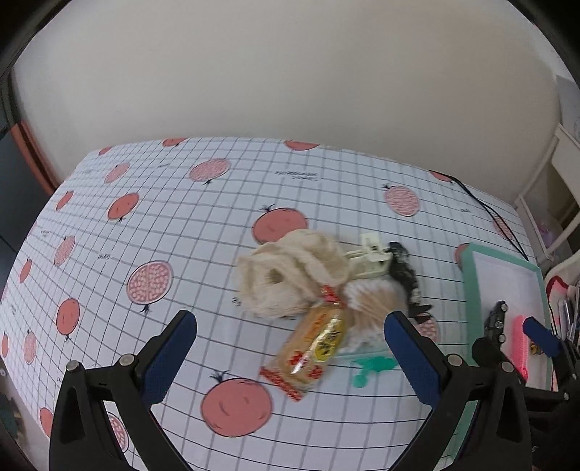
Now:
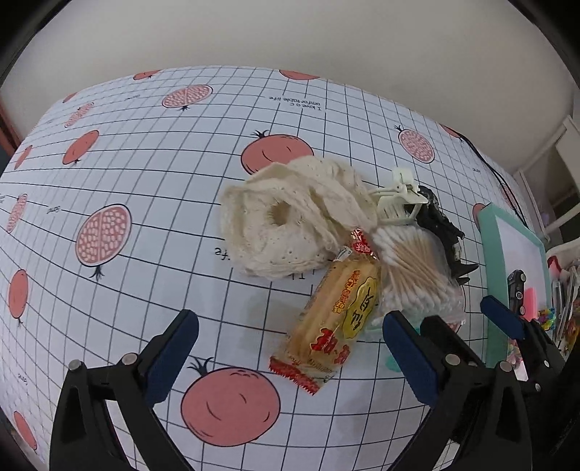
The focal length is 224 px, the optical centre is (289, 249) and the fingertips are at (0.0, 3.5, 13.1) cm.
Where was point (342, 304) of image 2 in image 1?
[310, 336]
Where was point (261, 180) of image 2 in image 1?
[261, 253]
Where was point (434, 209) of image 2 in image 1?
[401, 262]
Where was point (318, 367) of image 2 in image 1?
[299, 380]
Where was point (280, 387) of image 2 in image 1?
[273, 394]
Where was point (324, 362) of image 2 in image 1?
[302, 377]
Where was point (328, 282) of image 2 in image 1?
[305, 322]
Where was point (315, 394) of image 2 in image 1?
[299, 401]
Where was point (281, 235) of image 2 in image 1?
[276, 290]
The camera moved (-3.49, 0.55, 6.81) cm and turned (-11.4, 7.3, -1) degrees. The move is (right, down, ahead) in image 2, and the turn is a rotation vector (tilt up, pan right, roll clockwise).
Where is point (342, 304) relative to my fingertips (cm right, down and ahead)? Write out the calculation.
Match in image 1: (310, 336)
Lens distortion: small
With the camera's turn undone = (310, 336) rotated by (11.4, -7.3, 1) degrees = (280, 288)
Parallax in x = 280 - 342 = -62 px
Pixels from centre = 280 - 289 = -9 px
Depth = (focal length × move right - pixels from centre × move ahead) / parallax = (224 × (-3.49) - (-9) × 6.81) / (-62) = (-781.76 - (-61.29)) / (-62) = -720.47 / (-62) = 11.6 cm
Right of the camera ≈ 2.9 cm
Down from the camera ≈ 2.9 cm
Offset = (right, down, depth) - fingertips = (2.9, 2.9, 11.6) - (0.0, 3.5, 13.1) = (2.9, -0.6, -1.5) cm
Would closing now pinch that exact spot? maybe
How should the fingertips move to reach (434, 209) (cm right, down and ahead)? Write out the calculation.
Match in image 1: (401, 262)
Lens distortion: too large to triangulate
Depth ≈ 15.7 cm
Right of the camera ≈ 12.2 cm
Down from the camera ≈ -3.4 cm
Offset = (right, down, depth) - fingertips = (12.2, -3.4, 15.7) - (0.0, 3.5, 13.1) = (12.2, -6.9, 2.6) cm
Would closing now pinch that exact spot? no
